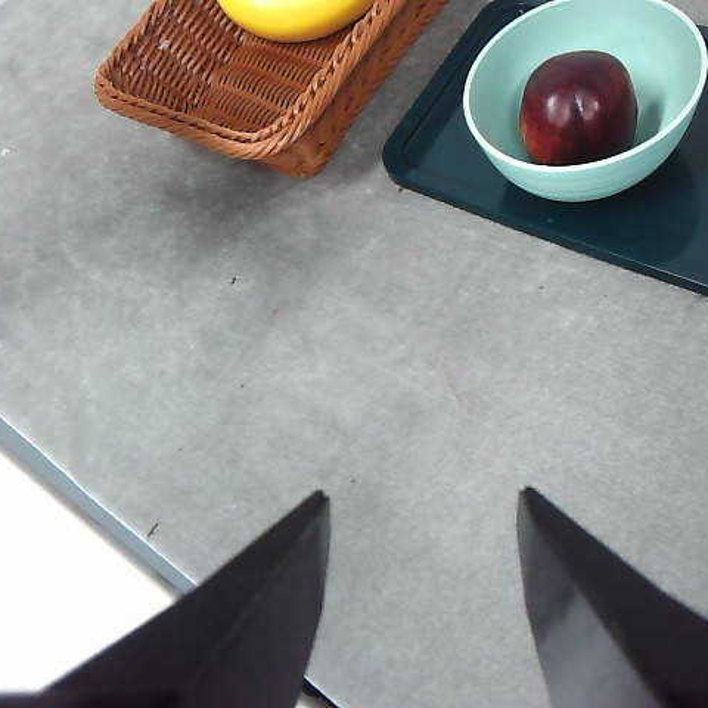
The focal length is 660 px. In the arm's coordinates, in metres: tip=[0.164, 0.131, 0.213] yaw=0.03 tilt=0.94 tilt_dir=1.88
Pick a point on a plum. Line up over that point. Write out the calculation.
Plum: at (578, 106)
Going straight down, the gripper lands at: (574, 639)
Gap right in the image ≈ 0.036 m
Gap up in the image ≈ 0.235 m
Image right, in the arm's axes = (cos(yaw), sin(yaw)) = (cos(0.03), sin(0.03)) = (1.000, 0.030)
Image up, in the arm's axes = (-sin(yaw), cos(yaw)) = (-0.030, 1.000)
Move = gap right × image right + gap up × image up = 0.036 × (1.000, 0.030) + 0.235 × (-0.030, 1.000) = (0.029, 0.236) m
Goal = tip + move = (0.164, 0.131) + (0.029, 0.236) = (0.193, 0.367) m
Length of the move = √(0.029² + 0.236²) = 0.238 m
Already lined up (within 0.02 m)? 0.238 ≥ 0.02, so no
